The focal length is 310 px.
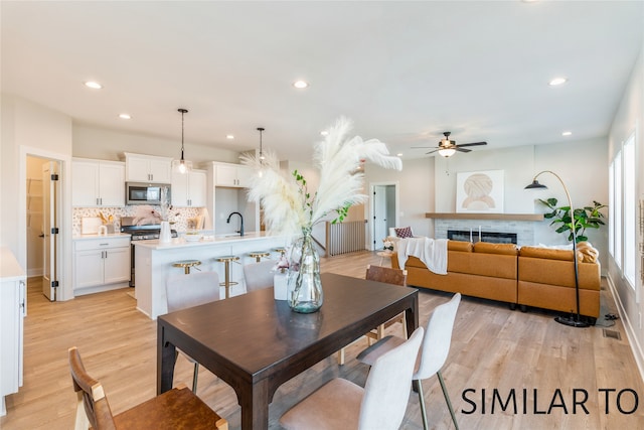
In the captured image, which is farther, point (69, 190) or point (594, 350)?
point (69, 190)

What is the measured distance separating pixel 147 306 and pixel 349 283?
2848 millimetres

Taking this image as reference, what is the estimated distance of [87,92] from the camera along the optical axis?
3.53m

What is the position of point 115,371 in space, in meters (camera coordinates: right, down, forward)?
(-1.69, 1.27, 2.50)

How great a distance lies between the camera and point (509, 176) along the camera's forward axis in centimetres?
692

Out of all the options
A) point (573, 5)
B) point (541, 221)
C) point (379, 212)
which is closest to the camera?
point (573, 5)

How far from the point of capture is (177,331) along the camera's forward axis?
149cm

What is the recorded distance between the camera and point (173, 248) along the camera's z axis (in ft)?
12.2

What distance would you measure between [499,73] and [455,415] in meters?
3.05

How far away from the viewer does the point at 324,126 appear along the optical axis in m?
4.93

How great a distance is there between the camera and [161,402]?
1.37m

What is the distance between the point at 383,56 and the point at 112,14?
2094 mm

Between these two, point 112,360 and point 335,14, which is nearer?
point 335,14

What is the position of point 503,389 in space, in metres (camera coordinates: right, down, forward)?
(1.35, 1.29, 2.27)

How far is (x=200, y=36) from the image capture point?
7.88 feet

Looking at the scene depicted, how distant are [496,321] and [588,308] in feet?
3.25

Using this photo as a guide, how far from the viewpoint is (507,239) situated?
7.00 m

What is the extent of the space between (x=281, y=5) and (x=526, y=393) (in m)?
3.21

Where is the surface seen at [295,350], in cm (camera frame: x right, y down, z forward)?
(-11, 56, 126)

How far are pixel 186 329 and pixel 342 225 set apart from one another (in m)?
7.41

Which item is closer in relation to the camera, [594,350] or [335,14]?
[335,14]

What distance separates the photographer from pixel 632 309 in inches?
119

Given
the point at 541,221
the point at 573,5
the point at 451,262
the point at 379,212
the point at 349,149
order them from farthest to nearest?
the point at 379,212
the point at 541,221
the point at 451,262
the point at 573,5
the point at 349,149
